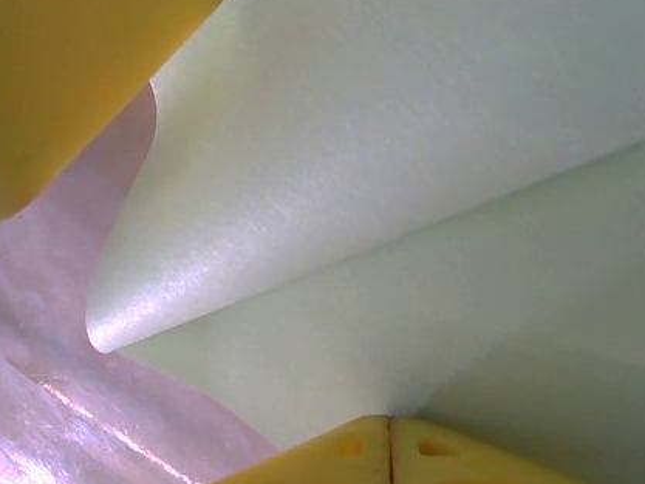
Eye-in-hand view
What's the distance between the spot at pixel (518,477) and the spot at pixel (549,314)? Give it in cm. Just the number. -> 1.9
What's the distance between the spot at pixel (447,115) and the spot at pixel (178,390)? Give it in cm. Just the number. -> 8.2
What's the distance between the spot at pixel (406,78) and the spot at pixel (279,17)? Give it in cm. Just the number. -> 1.8
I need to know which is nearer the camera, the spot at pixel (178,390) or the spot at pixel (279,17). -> spot at pixel (279,17)
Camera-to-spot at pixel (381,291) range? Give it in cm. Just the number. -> 8.6
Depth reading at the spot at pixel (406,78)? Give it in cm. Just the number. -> 6.7
